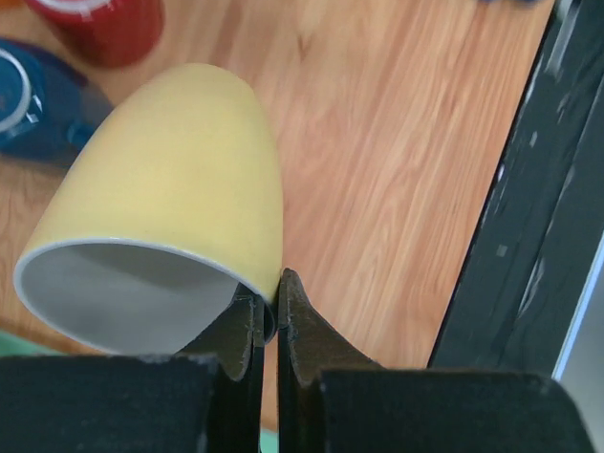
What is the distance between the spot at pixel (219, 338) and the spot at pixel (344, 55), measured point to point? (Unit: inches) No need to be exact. Close to 13 inches.
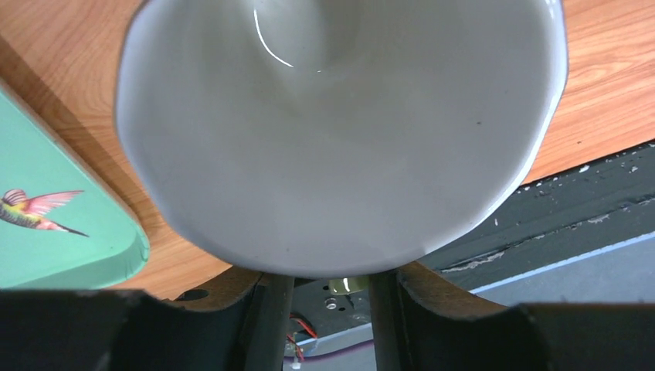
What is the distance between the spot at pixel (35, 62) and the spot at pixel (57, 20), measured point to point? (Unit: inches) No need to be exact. Close to 1 inch.
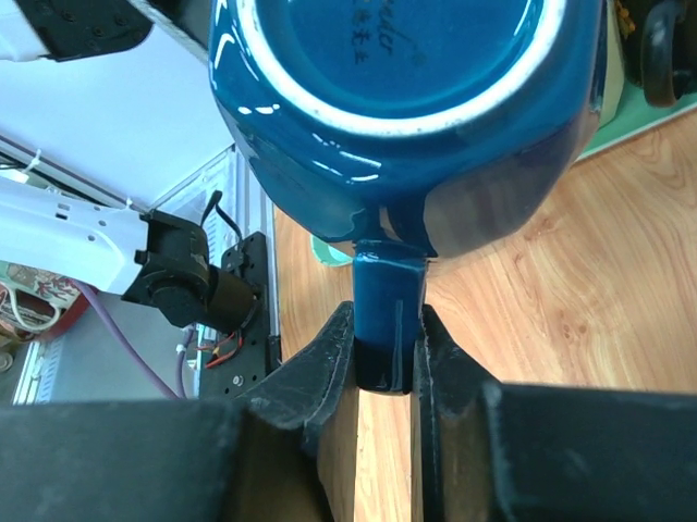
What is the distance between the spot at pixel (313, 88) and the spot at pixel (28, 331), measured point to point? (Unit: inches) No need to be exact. Close to 35 inches.
